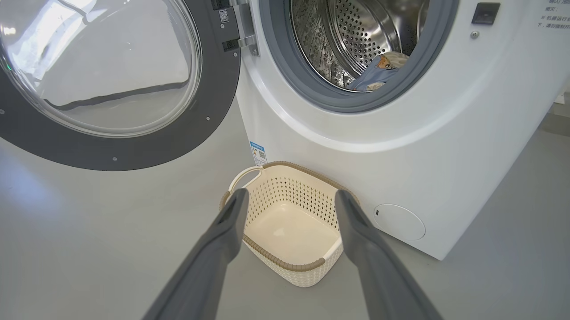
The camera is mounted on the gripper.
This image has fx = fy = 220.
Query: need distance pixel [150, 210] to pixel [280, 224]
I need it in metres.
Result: approximately 0.400 m
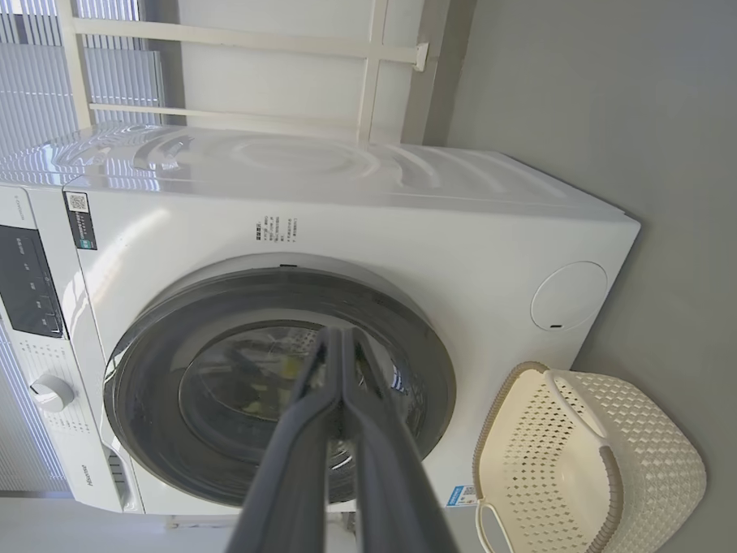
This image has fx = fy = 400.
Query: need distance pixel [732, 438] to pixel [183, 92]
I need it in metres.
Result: approximately 1.156 m
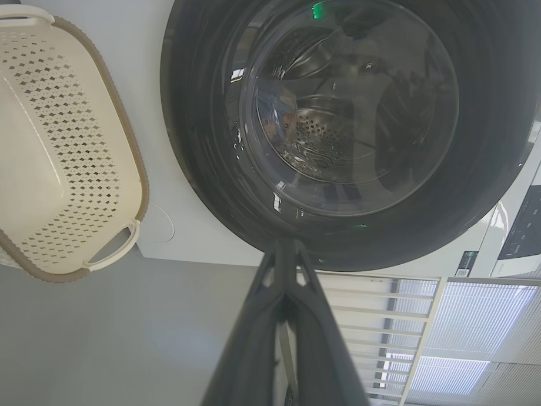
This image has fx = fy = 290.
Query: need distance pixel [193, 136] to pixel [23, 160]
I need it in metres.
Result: approximately 0.222 m
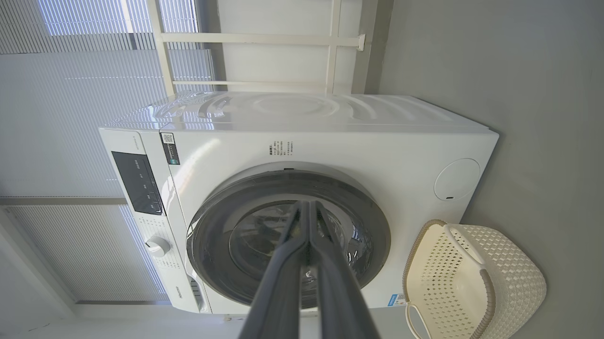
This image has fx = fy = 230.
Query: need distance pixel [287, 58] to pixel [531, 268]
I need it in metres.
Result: approximately 1.001 m
